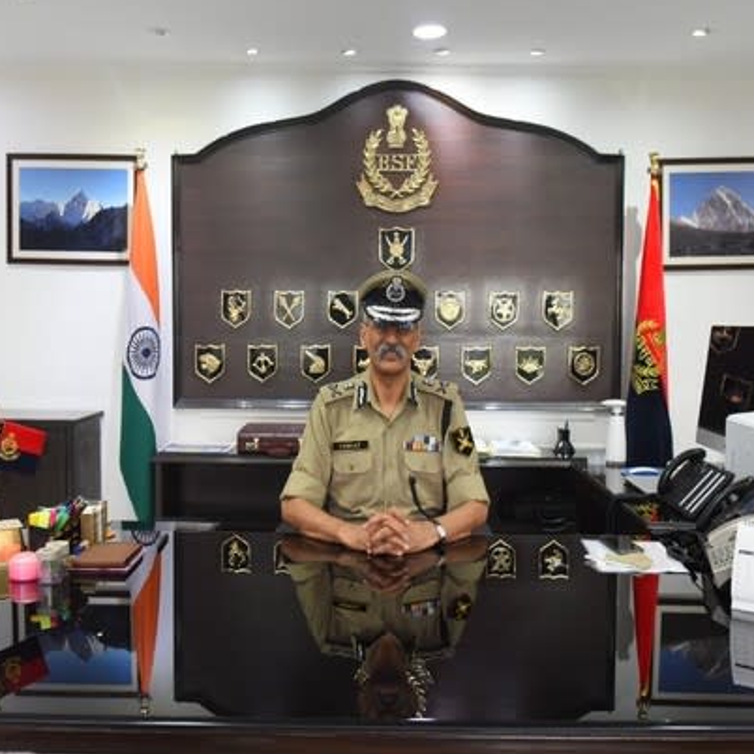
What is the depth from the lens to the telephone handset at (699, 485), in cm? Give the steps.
Edges: (711, 461), (665, 519)
Real size across the view ≈ 19.0 cm
Size in pixels = √((711 − 665)² + (519 − 461)²) = 74 px
Focal length ≈ 770 px
Distance = focal length × real size / size in pixels = 770 × 19.0 / 74 = 197.7 cm
